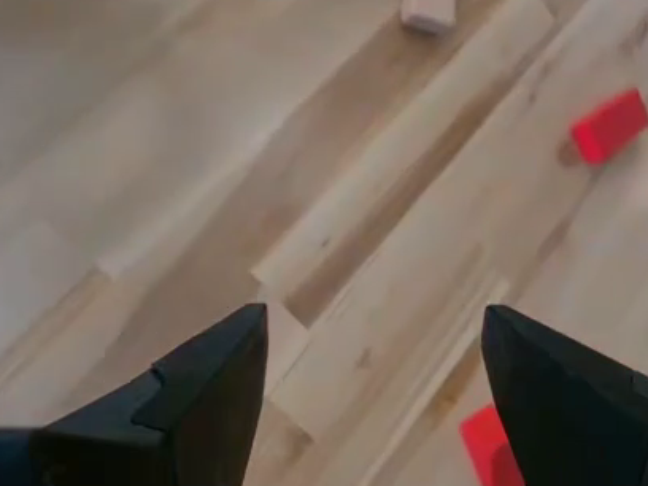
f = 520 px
Question: Estimate the camera's range to the spot at (94, 350). Report lengths in cm. Roughly is fine.
Answer: 24

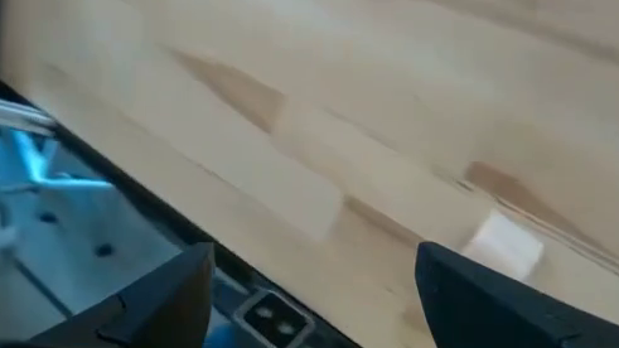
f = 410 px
Question: Estimate the camera's range to the spot at (444, 198). Report lengths in cm. Roughly is fine.
Answer: 25

